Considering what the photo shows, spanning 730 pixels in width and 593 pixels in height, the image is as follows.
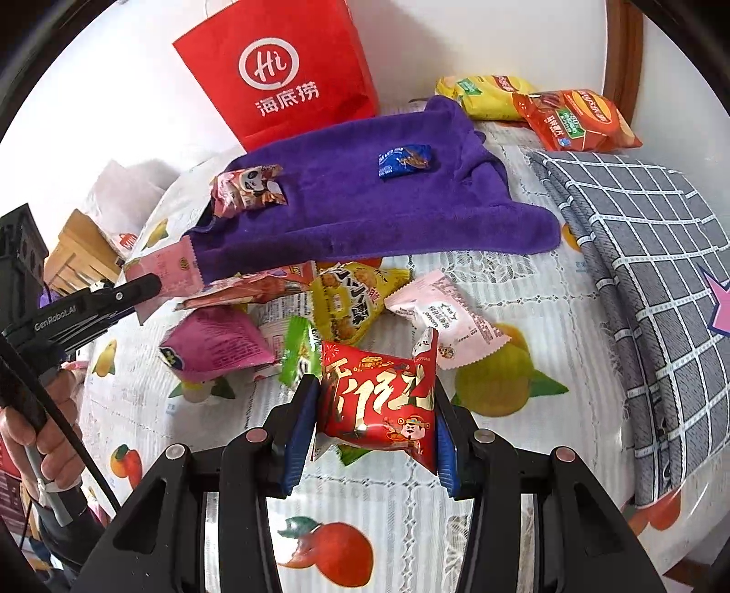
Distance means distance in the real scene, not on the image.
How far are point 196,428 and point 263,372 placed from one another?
0.084 meters

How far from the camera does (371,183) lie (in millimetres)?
275

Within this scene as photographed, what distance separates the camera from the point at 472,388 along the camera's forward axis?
0.535ft

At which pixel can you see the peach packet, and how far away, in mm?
(168, 269), 180 mm

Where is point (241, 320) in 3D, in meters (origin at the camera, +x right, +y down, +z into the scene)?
(-0.100, 0.008, 0.200)

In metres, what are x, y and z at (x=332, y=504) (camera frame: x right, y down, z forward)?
(-0.024, 0.122, 0.147)

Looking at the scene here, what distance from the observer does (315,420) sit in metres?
0.100

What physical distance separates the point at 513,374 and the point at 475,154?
18.8 cm

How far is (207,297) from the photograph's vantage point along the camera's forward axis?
197mm

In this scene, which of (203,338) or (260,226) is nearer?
(203,338)

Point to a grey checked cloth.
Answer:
(638, 256)

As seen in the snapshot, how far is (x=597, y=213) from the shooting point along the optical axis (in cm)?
16.1

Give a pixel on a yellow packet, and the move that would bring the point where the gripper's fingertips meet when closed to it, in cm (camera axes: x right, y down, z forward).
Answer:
[350,301], offset (-1.3, -4.2, 3.7)

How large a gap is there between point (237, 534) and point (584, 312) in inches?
9.01

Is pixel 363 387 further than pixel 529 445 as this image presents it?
No

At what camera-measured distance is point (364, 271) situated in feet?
0.592

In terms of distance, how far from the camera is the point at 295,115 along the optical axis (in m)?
0.326

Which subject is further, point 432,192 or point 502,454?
point 432,192

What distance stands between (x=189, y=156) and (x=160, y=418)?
1.874ft

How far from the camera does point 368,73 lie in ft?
1.072

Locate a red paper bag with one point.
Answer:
(278, 69)
